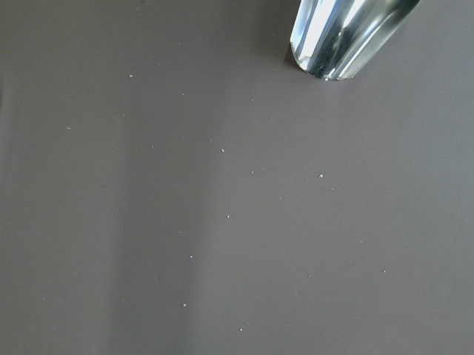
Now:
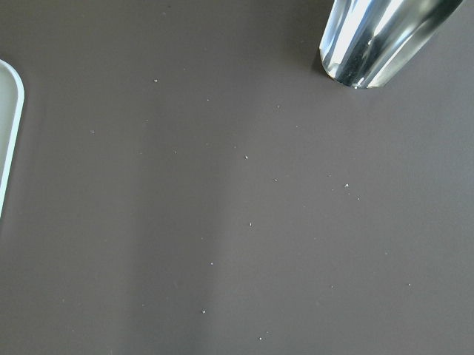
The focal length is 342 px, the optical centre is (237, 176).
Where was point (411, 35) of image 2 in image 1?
[379, 26]
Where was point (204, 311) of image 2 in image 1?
[184, 305]
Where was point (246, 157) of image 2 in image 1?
[222, 150]
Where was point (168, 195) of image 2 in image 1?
[146, 190]
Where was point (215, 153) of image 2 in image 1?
[192, 147]
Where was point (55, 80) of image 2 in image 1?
[30, 76]
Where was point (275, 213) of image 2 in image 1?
[252, 205]
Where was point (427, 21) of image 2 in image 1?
[394, 13]
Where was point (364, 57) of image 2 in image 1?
[334, 49]
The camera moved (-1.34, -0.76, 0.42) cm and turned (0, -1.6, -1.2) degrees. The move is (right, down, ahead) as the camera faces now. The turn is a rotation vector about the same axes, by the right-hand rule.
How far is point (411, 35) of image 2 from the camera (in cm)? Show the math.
In image 1: (379, 26)
Lens distortion: small
Corrected for the turn = (379, 26) rotated by (0, 1.6, 1.2) degrees = (393, 27)
Disparity in x = 393 - 411 = -18 px
Pixels from centre = 393 - 237 = 156 px
Depth = (focal length × move right - pixels from centre × move ahead) / disparity = (342 × (-1.34) - 156 × 0.42) / (-18) = (-458.28 - 65.52) / (-18) = -523.8 / (-18) = 29.1 cm
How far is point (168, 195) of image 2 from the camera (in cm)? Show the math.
In image 1: (146, 190)
Lens distortion: small
Corrected for the turn = (146, 190) rotated by (0, 1.6, 1.2) degrees = (156, 188)
Disparity in x = 156 - 168 = -12 px
Pixels from centre = 156 - 237 = -81 px
Depth = (focal length × move right - pixels from centre × move ahead) / disparity = (342 × (-1.34) - (-81) × 0.42) / (-12) = (-458.28 - (-34.02)) / (-12) = -424.26 / (-12) = 35.4 cm
